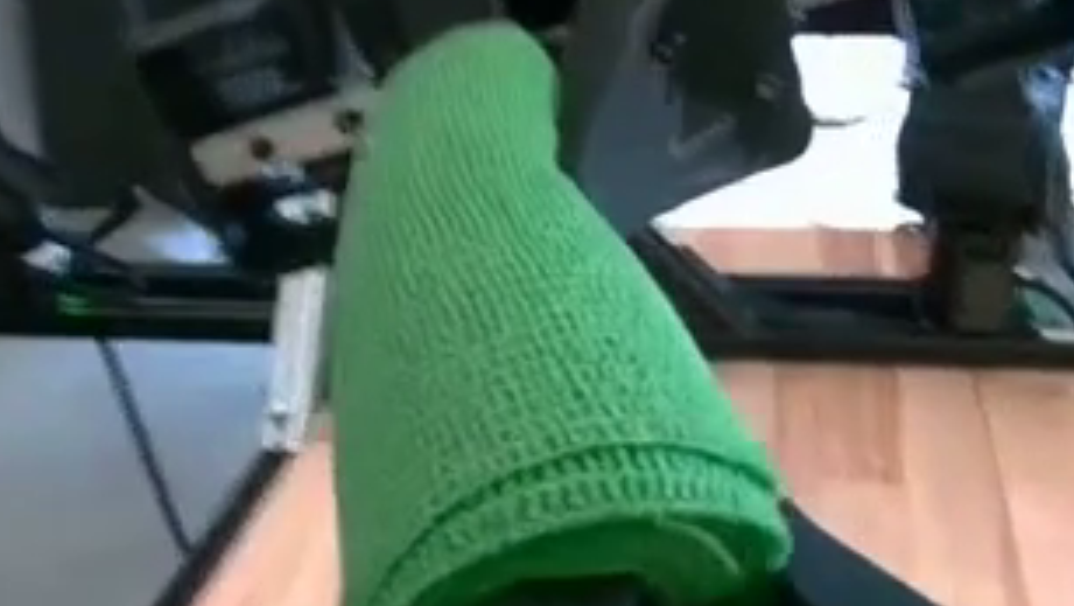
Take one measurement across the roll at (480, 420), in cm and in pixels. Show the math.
Real span ~ 3.6 cm
Endpoints: (338, 424), (736, 413)
Span in pixels = sqrt((736 - 338)**2 + (424 - 413)**2) = 398 px
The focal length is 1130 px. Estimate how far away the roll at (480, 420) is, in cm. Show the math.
Distance from the camera = focal length * real span / span in pixels = 1130 * 3.6 / 398 = 10.2 cm
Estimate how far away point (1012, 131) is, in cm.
55.8
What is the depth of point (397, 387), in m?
0.101
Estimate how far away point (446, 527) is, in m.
0.084
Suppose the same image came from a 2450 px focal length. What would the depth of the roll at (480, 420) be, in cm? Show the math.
Distance from the camera = focal length * real span / span in pixels = 2450 * 3.6 / 398 = 22.2 cm
